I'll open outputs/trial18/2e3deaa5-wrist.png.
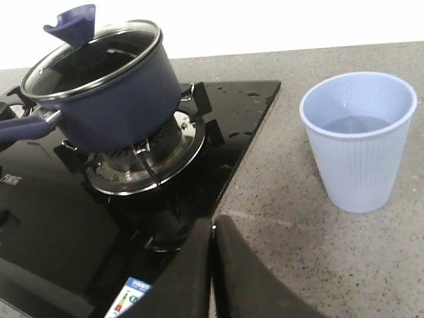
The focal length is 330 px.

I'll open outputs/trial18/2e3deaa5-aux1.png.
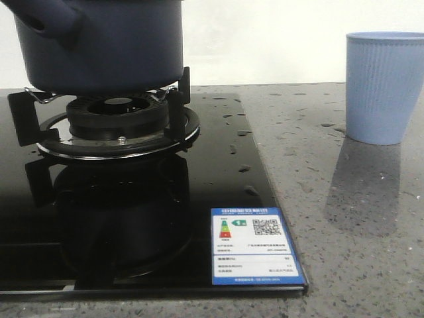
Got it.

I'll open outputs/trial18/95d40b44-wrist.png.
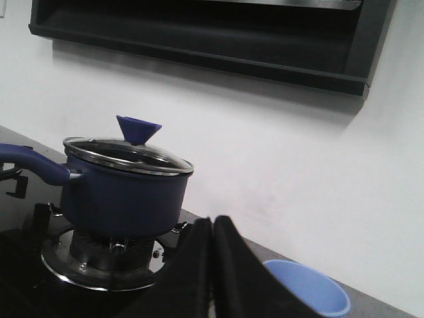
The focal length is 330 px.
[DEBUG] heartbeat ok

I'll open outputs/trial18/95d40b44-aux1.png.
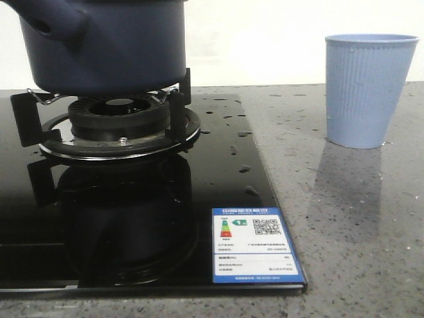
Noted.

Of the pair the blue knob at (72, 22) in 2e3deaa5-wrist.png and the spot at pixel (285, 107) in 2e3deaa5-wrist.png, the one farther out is the spot at pixel (285, 107) in 2e3deaa5-wrist.png.
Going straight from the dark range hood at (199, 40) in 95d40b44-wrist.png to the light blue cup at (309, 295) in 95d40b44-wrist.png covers 509 mm.
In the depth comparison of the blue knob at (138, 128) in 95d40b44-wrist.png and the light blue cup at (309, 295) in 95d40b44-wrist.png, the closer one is the light blue cup.
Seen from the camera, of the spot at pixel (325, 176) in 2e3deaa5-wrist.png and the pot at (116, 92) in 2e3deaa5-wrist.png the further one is the pot at (116, 92) in 2e3deaa5-wrist.png.
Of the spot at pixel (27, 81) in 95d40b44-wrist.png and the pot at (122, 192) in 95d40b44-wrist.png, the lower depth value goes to the pot at (122, 192) in 95d40b44-wrist.png.
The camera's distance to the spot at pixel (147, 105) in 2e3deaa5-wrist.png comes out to 365 mm.
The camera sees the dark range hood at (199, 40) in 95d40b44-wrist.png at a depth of 652 mm.
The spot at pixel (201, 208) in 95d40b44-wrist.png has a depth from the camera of 704 mm.
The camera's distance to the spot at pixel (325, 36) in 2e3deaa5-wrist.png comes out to 520 mm.
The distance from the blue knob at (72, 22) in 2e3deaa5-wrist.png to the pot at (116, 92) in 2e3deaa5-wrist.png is 87 mm.
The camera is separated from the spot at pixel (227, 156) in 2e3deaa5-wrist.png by 408 mm.
